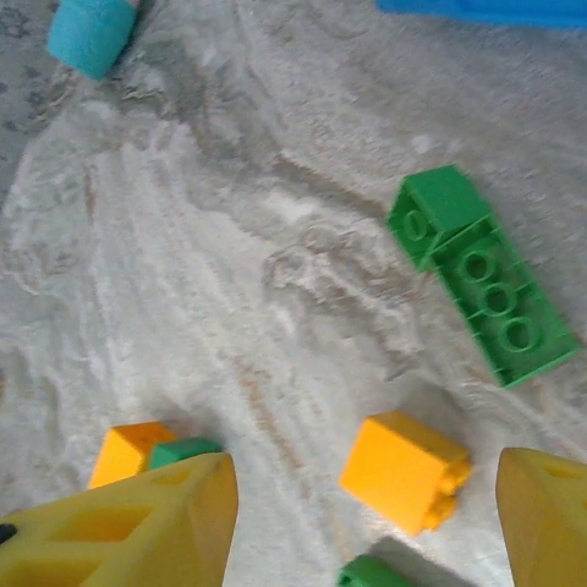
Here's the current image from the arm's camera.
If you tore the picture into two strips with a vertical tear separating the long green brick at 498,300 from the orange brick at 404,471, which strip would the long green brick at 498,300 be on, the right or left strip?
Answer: right
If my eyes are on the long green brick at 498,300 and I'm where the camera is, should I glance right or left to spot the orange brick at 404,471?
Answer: left
